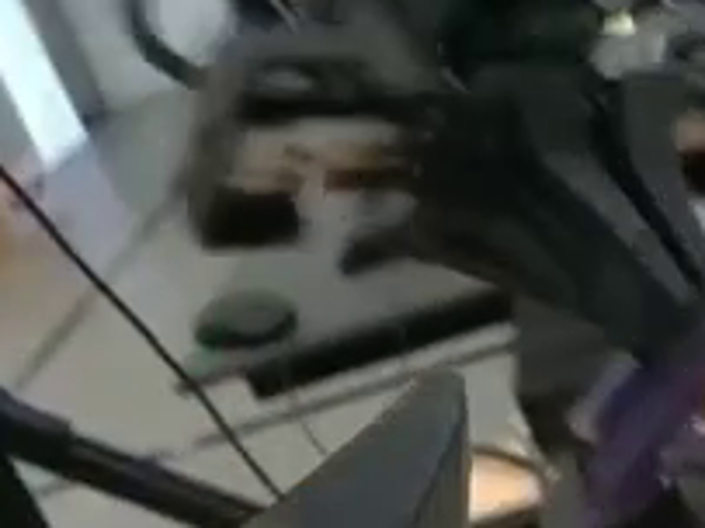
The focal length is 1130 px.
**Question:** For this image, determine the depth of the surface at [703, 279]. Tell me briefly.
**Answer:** Maybe 250 mm.

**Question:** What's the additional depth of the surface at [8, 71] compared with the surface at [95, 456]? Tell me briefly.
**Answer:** 5031 mm farther.

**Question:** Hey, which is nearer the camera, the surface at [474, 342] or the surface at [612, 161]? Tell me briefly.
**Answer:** The surface at [612, 161], I think.

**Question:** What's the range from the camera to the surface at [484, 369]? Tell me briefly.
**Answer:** 985 mm, roughly.

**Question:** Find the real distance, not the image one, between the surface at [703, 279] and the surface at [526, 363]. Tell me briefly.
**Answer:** Approximately 395 mm.

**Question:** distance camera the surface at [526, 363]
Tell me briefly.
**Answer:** Around 641 mm.

